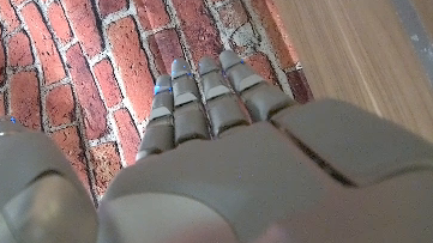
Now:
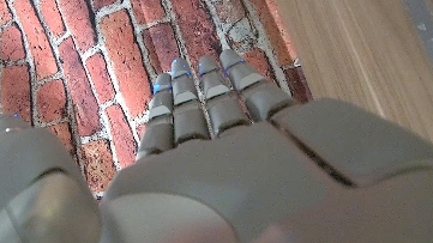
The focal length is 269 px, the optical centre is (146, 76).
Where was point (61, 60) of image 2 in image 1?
[69, 66]
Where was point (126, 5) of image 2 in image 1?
[132, 12]
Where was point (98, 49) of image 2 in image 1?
[106, 55]
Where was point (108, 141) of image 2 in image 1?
[116, 144]
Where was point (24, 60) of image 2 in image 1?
[33, 66]
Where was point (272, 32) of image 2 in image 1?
[274, 36]
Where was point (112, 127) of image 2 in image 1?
[119, 130]
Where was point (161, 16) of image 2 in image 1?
[166, 22]
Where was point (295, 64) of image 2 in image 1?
[297, 66]
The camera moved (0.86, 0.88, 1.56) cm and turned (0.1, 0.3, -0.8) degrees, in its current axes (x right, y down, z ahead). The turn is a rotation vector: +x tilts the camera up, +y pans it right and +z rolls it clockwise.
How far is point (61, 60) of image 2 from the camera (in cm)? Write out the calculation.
Match in image 1: (69, 66)
Lens distortion: small
Without the rotation = (69, 66) rotated by (-0.1, -0.3, 0.8) degrees = (68, 65)
Disparity in x = 68 − 61 = 7 px, too small to triangulate
Depth by eye ≈ 56.6 cm
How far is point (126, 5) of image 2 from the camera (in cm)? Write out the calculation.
Match in image 1: (132, 12)
Lens distortion: small, but non-square pixels can throw off triangulation
Depth by eye ≈ 50.2 cm
